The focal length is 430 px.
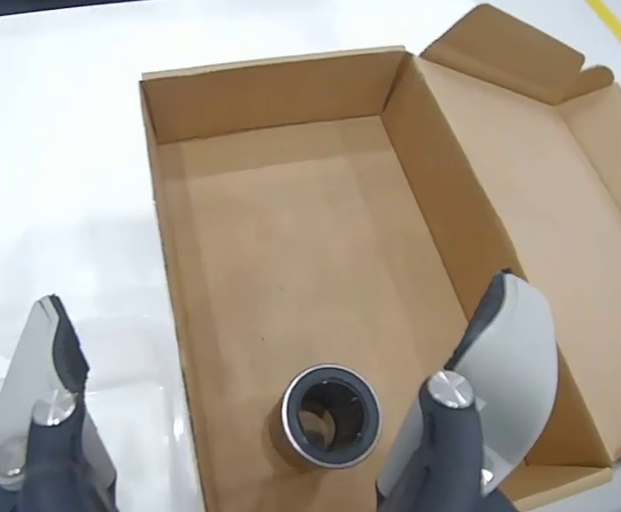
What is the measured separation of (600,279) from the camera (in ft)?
1.012

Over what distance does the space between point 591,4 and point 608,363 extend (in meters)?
1.886

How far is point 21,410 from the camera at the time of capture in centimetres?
8.3

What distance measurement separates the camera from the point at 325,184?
35.3 cm

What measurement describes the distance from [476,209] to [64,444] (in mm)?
281

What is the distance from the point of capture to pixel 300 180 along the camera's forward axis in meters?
0.352

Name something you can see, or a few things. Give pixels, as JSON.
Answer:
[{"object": "dark ring-shaped bearing", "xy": [330, 429]}]

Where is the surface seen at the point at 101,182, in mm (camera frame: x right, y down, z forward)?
(-170, -60, 330)

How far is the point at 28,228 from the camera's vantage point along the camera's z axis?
0.303m

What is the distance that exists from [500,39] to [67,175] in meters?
0.364

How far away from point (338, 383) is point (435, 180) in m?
0.186

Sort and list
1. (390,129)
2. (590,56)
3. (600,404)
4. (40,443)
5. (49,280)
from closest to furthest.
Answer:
1. (40,443)
2. (600,404)
3. (49,280)
4. (390,129)
5. (590,56)

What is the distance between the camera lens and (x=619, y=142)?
41.5cm

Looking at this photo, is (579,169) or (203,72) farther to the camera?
(579,169)

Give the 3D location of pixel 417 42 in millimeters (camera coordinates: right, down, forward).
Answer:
(108, -221, 453)

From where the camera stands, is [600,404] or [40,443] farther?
[600,404]

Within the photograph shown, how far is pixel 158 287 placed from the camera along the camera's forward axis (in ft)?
0.982

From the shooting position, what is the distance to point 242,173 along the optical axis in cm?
34.7
